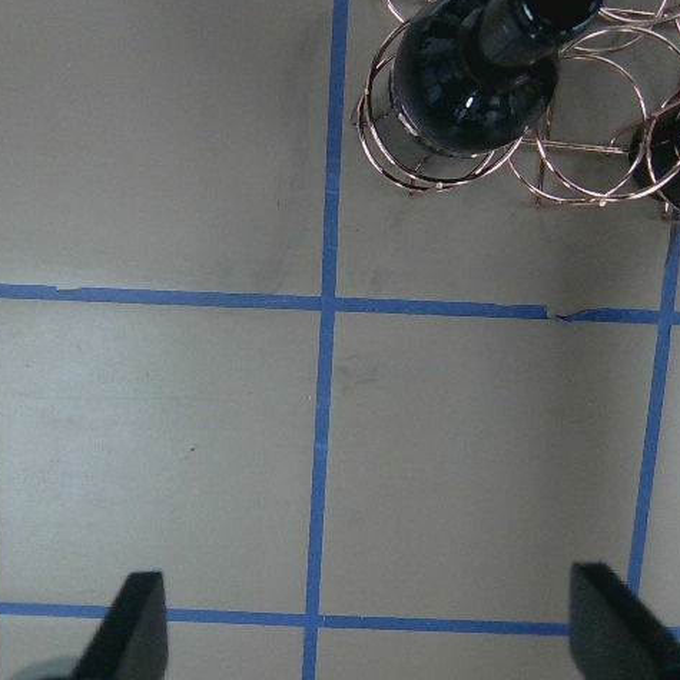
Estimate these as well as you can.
how much left or right till im lined up with the bottle located at x=474, y=75
(in metres)
=> Right by 0.05 m
How far does the TCP still need to travel forward to reach the level of the bottle located at x=474, y=75, in metres?
=> 0.12 m
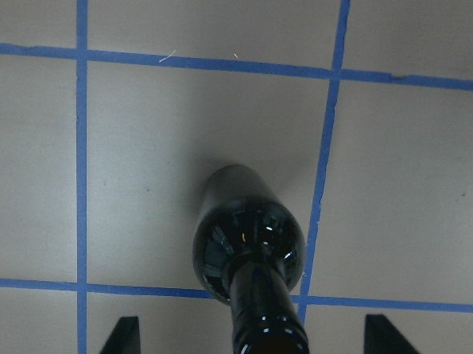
How far does the TCP still need to travel forward to reach the level of the bottle, in metres?
=> 0.05 m
